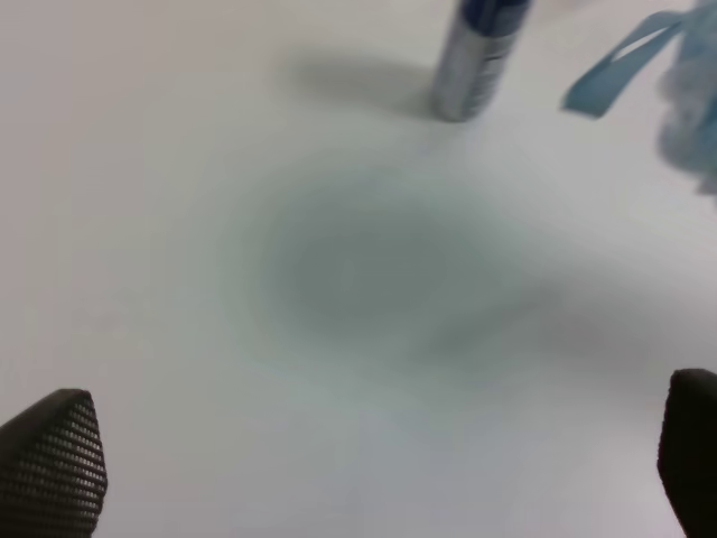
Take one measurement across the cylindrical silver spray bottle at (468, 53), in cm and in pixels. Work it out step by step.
Real size ≈ 4.5 cm
Edge pixels: (446, 44), (503, 67)
Size in pixels = sqrt((503 - 446)^2 + (67 - 44)^2) = 61 px
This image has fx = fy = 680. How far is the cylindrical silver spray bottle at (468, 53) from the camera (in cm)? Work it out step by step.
Distance = focal length * real size / size in pixels = 680 * 4.5 / 61 = 50.2 cm
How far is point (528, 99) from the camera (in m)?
0.565
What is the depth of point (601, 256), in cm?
52.1
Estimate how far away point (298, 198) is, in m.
0.510
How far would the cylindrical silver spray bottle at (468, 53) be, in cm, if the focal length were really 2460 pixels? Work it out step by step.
Distance = focal length * real size / size in pixels = 2460 * 4.5 / 61 = 181.5 cm
